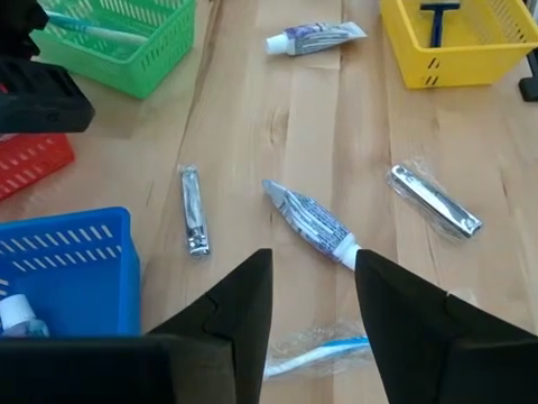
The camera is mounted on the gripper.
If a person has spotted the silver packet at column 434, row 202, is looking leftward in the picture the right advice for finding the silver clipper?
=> yes
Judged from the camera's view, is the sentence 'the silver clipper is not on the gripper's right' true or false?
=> true
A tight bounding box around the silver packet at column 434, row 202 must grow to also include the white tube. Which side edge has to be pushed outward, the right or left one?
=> left
